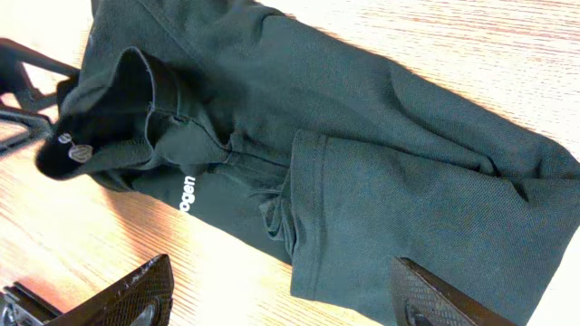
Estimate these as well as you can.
From the end effector fingertips to the black fabric seen at (x=357, y=170) it is 10.7 cm.
